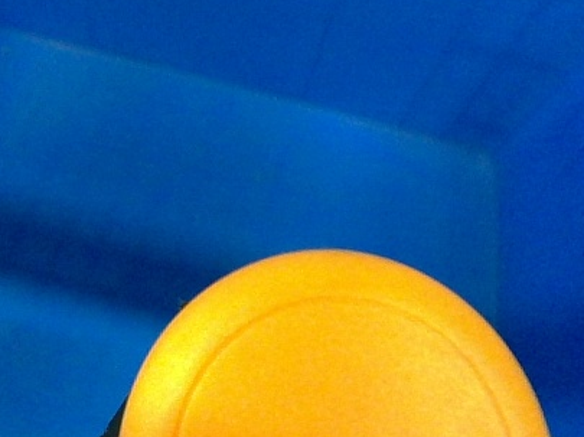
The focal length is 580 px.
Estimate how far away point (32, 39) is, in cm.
36.9
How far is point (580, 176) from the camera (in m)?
0.27
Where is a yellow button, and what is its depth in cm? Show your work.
Location: (339, 405)
Edge pixels: (130, 393), (534, 393)
Apparent size = 534 - 130 = 404 px
True size ~ 4.6 cm
Distance = focal length * true size / apparent size = 580 * 4.6 / 404 = 6.6 cm
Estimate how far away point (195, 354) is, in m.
0.07
